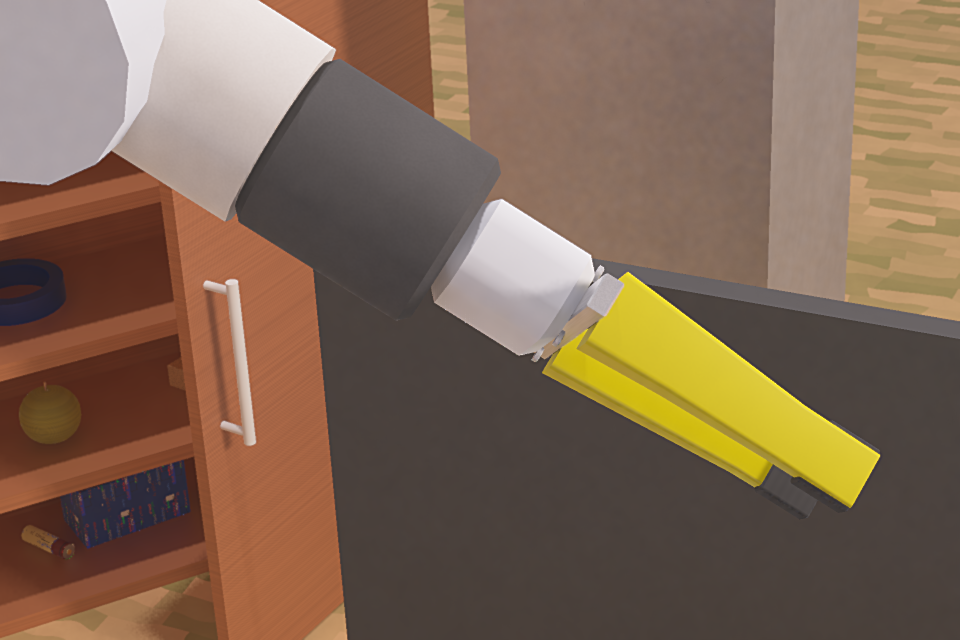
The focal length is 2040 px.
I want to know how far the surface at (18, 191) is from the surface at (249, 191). Approximately 1.49 m.
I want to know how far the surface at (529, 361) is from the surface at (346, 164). Approximately 0.71 m.
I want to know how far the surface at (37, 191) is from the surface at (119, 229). Approximately 0.22 m.
